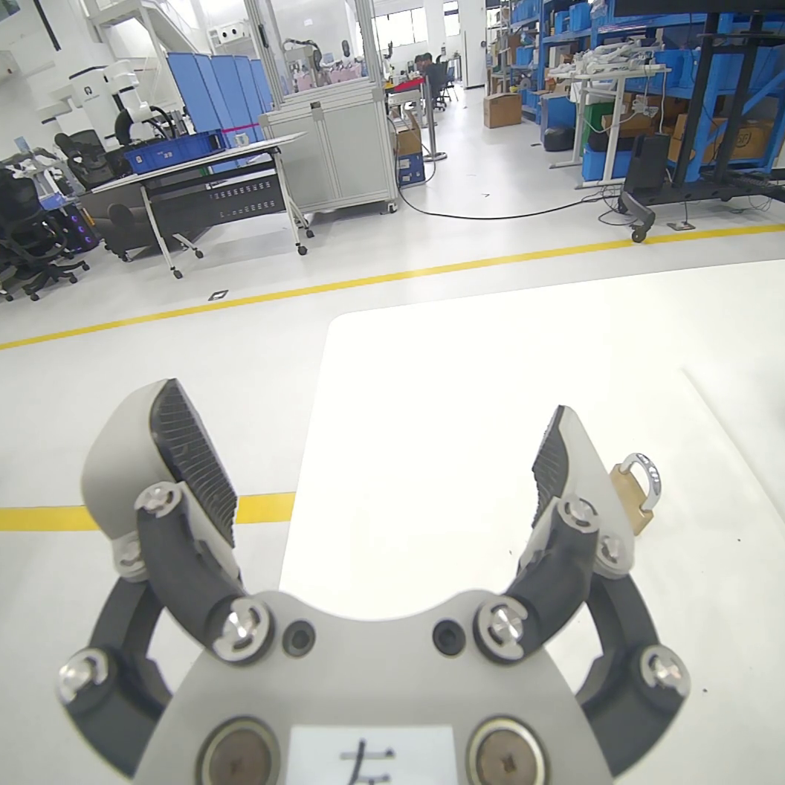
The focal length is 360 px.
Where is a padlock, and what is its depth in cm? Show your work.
Pixel: (637, 502)
Edges: (626, 457), (652, 517)
Size in the image = √((652 - 626)² + (517 - 457)²) = 65 px
Physical size ≈ 4.4 cm
Depth = focal length × physical size / size in the image = 360 × 4.4 / 65 = 24.4 cm
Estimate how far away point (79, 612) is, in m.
1.049
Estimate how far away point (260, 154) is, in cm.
257.7
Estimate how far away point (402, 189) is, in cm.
341.9
